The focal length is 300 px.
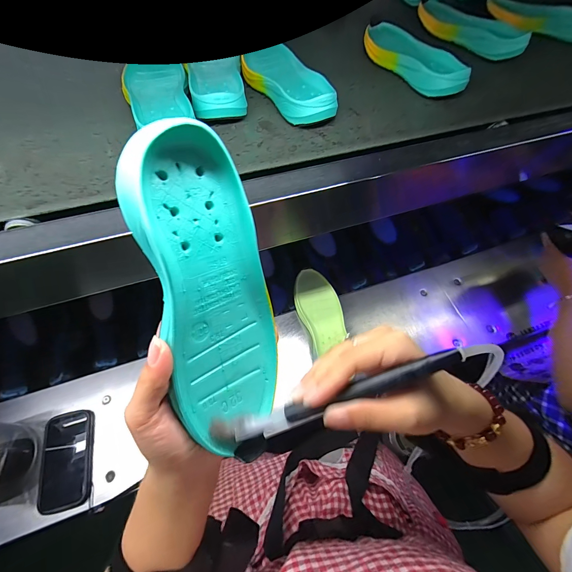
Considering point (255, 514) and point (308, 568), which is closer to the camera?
point (308, 568)

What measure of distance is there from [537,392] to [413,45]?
846 mm

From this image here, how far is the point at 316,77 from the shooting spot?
0.419 metres

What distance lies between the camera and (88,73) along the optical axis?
431mm

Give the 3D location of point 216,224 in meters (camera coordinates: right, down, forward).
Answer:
(-0.048, -0.044, 0.205)

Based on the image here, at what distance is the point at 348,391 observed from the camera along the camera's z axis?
19.9 centimetres

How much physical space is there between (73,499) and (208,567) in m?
0.442

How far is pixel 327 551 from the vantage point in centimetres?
26.6

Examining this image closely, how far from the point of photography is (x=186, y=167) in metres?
0.188

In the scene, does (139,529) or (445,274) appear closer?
(139,529)

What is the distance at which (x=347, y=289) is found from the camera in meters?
0.889

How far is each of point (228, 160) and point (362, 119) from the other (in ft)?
1.063

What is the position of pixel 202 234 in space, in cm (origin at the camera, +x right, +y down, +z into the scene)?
(-5.7, -3.6, 19.8)

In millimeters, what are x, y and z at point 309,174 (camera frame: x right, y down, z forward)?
(29, -137, 357)

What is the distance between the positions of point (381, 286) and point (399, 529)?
0.497 metres

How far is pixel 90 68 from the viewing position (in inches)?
17.16

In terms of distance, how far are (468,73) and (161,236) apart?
51.6cm

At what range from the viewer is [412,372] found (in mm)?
192

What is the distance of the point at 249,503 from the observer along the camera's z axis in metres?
0.434

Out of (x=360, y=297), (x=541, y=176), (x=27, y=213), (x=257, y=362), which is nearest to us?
(x=257, y=362)

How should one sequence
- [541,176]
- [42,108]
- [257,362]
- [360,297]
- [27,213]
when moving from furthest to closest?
[541,176] > [360,297] > [42,108] > [27,213] > [257,362]

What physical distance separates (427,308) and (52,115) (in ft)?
2.691

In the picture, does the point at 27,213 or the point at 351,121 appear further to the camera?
the point at 351,121
